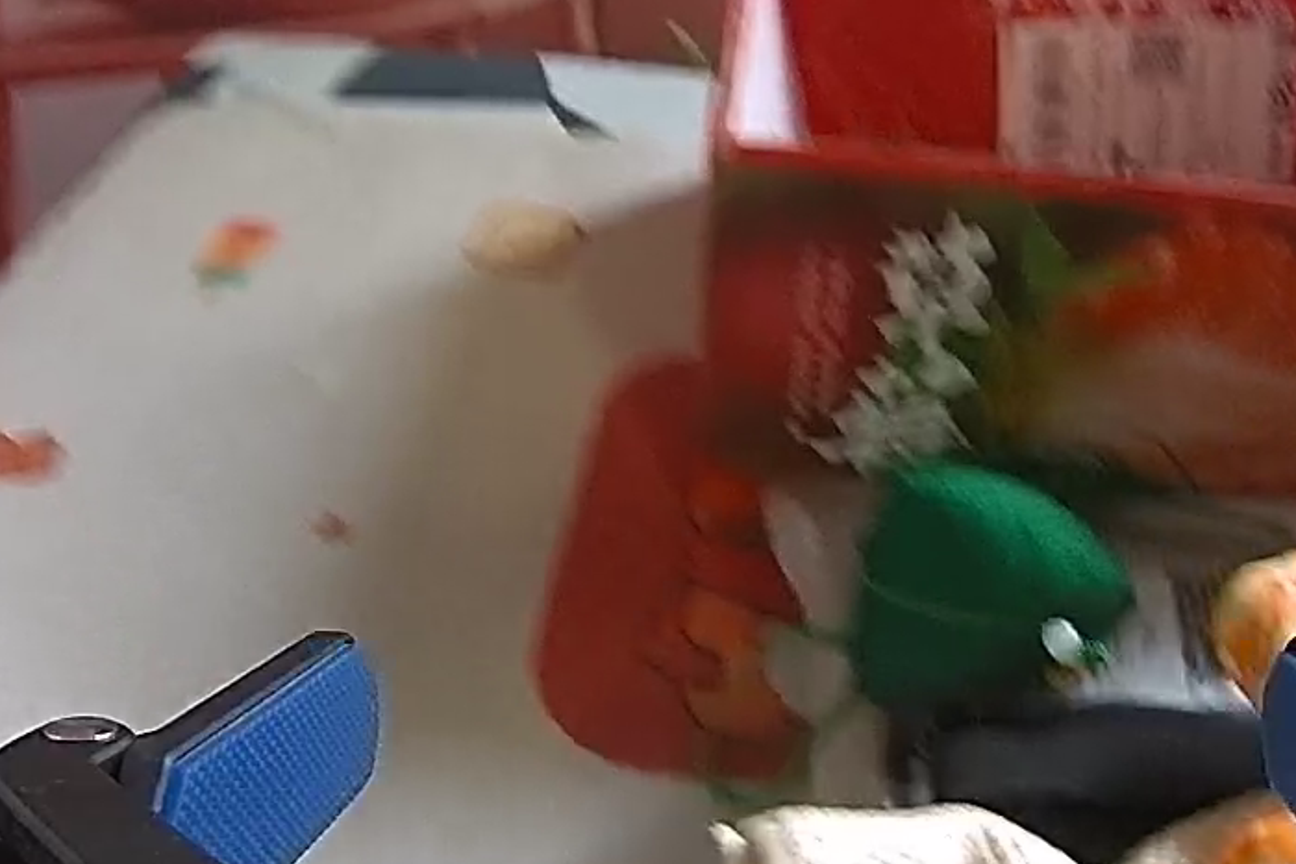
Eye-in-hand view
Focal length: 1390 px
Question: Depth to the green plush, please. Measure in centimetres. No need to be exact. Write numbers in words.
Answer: Thirty-one centimetres

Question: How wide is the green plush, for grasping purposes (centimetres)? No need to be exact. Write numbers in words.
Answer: Six centimetres

